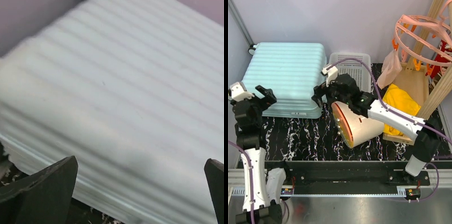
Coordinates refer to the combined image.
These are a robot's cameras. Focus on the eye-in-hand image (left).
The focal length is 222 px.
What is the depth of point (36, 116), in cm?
23.3
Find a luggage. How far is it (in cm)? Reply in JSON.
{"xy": [150, 104], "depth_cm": 26.7}
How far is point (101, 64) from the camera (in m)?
0.276
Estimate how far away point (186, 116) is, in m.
0.277
